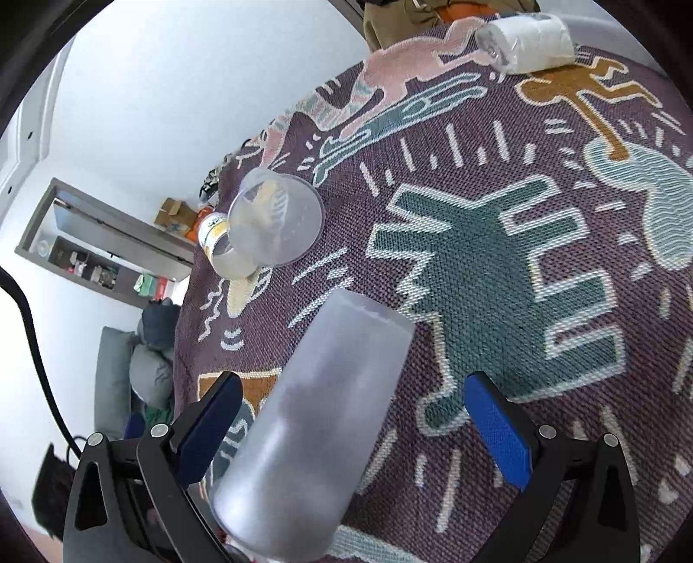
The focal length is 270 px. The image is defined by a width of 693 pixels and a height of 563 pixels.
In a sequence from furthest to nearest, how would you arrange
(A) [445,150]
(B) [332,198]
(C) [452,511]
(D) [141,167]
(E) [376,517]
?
(D) [141,167], (B) [332,198], (A) [445,150], (E) [376,517], (C) [452,511]

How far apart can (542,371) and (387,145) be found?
0.235 m

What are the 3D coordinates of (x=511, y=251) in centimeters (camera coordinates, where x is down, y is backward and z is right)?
(-2.8, -13.7, 9.5)

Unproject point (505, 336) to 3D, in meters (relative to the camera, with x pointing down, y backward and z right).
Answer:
(0.021, -0.126, 0.083)

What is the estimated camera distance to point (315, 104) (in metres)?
0.329

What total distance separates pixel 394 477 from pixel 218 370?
24.1cm

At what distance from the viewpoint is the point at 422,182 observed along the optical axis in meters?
0.193

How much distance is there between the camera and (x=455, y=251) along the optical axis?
6.26 inches

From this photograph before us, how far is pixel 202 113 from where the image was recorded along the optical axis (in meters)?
1.269

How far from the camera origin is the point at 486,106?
175 mm

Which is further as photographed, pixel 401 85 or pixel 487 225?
pixel 401 85

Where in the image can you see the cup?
[312,416]

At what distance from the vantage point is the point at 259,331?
257 mm

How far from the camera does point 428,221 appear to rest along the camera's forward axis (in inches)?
7.05

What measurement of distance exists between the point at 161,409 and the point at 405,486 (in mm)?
1558

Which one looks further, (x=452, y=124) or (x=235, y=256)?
(x=235, y=256)

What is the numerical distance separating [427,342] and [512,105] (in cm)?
22.3

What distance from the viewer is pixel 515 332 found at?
123 millimetres
